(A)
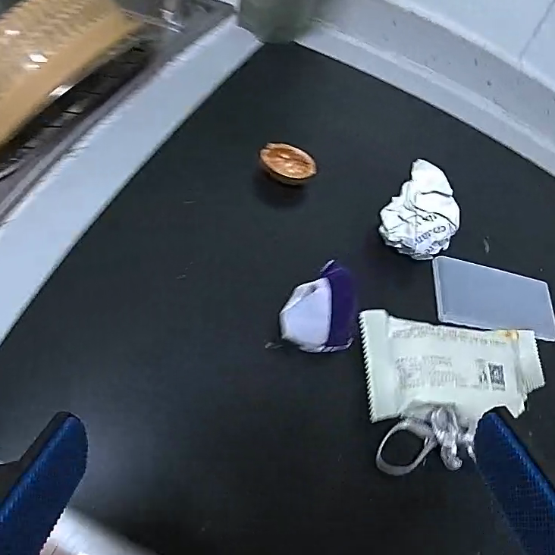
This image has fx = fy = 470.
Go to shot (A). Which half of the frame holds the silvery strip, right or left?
right
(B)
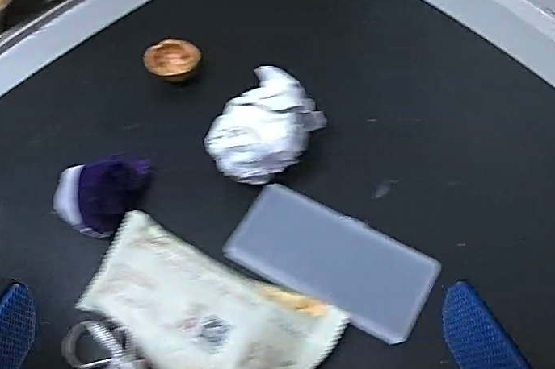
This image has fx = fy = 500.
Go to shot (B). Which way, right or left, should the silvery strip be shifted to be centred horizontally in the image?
right
